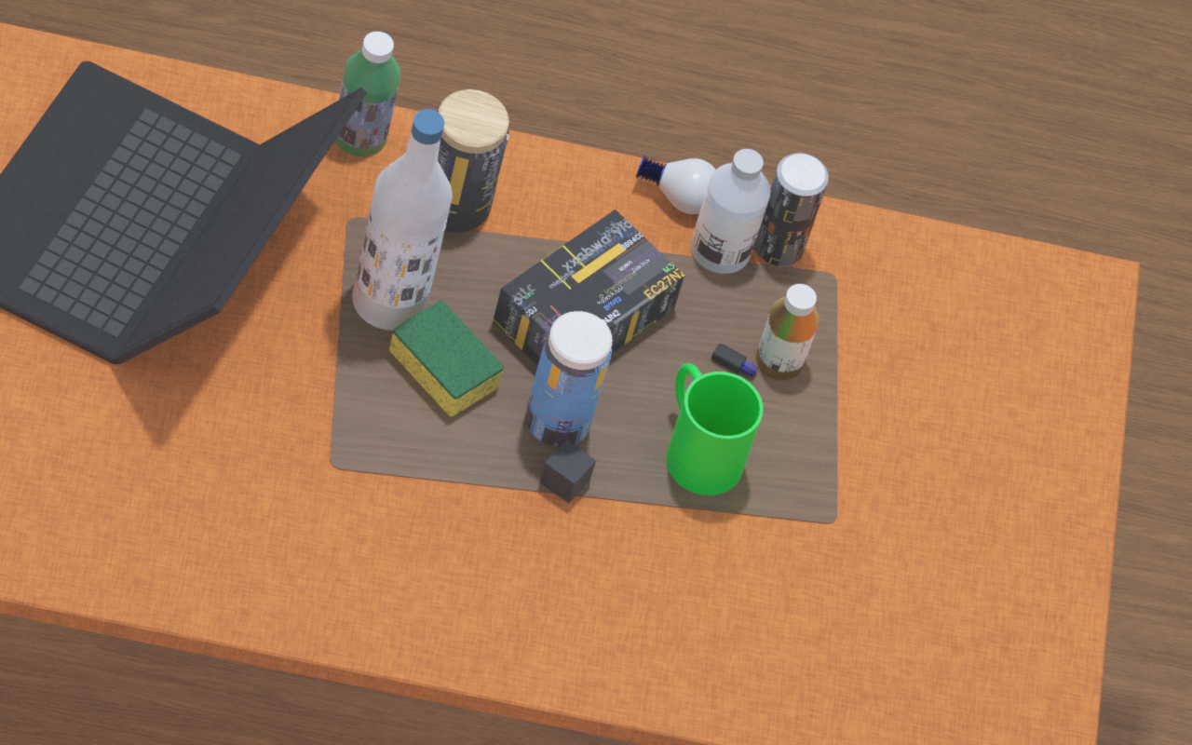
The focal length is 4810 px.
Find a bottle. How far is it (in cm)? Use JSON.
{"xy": [731, 214], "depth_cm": 484.5}
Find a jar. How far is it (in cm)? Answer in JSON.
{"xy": [472, 155], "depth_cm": 479.3}
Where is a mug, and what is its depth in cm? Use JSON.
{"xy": [712, 430], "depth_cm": 481.3}
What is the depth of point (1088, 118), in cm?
608.6
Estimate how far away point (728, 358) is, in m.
4.855
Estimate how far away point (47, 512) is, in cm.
464.4
